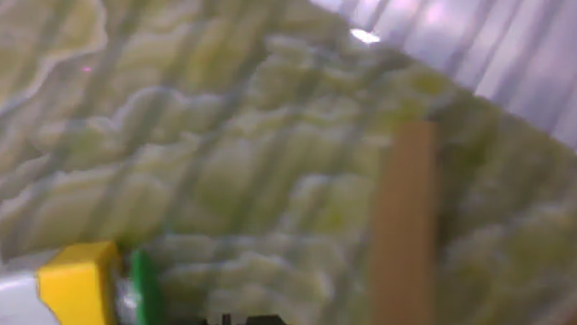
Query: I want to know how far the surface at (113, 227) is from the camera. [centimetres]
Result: Estimated at 36.7 cm.
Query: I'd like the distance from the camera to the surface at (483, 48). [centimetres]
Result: The camera is 38.9 cm from the surface at (483, 48).
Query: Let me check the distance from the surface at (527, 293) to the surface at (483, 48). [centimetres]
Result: About 14.5 cm apart.
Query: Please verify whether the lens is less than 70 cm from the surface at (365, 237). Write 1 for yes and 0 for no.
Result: 1
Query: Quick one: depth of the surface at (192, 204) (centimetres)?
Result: The surface at (192, 204) sits about 37.2 cm away.
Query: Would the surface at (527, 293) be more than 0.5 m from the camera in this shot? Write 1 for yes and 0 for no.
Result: 0
